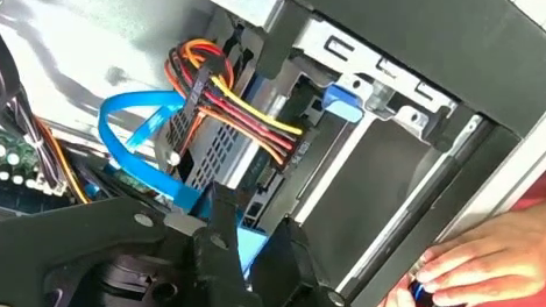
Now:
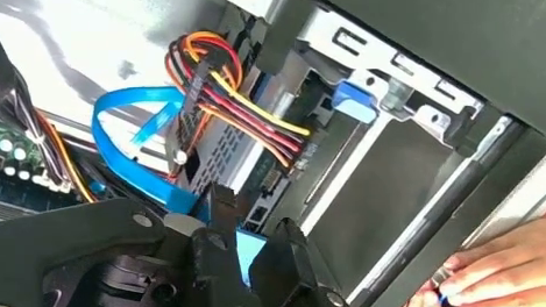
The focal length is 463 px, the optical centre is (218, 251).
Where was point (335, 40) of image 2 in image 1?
[327, 47]
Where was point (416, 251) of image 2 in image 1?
[399, 241]
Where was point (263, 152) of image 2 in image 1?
[258, 151]
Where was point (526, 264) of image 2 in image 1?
[496, 253]
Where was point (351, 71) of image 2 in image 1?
[339, 75]
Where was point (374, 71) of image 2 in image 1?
[360, 75]
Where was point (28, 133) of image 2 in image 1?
[27, 137]
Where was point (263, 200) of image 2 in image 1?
[259, 196]
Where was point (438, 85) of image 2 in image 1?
[417, 87]
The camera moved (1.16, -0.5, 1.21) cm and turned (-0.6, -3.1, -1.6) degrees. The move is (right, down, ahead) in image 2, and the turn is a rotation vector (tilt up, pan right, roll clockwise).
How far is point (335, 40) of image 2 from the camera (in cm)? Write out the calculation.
Same point in image 1: (327, 47)
Lens distortion: small
Corrected for the turn = (327, 47) rotated by (0.6, 3.1, 1.6) degrees = (360, 42)
Parallax in x = 360 - 335 = 25 px
Pixels from centre = 360 - 218 = 142 px
Depth = (focal length * move right - pixels from centre * move ahead) / parallax = (463 * 1.16 - 142 * 1.21) / 25 = (537.08 - 171.82) / 25 = 365.26 / 25 = 14.6 cm
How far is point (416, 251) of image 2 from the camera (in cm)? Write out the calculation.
Same point in image 1: (399, 241)
Lens distortion: small
Corrected for the turn = (399, 241) rotated by (0.6, 3.1, 1.6) degrees = (429, 241)
Parallax in x = 429 - 416 = 13 px
Pixels from centre = 429 - 218 = 211 px
Depth = (focal length * move right - pixels from centre * move ahead) / parallax = (463 * 1.16 - 211 * 1.21) / 13 = (537.08 - 255.31) / 13 = 281.77 / 13 = 21.7 cm
